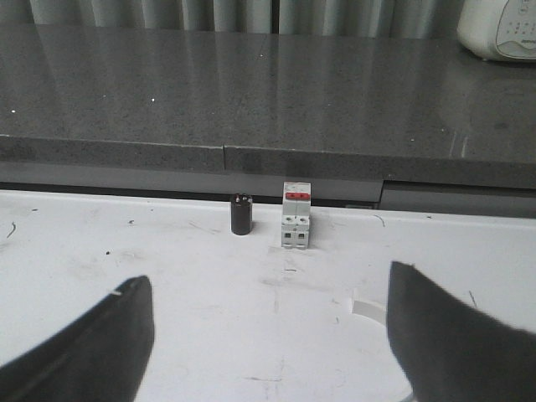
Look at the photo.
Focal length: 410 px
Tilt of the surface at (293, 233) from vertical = 1°
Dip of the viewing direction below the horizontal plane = 36°
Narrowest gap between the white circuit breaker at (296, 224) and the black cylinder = 41 mm
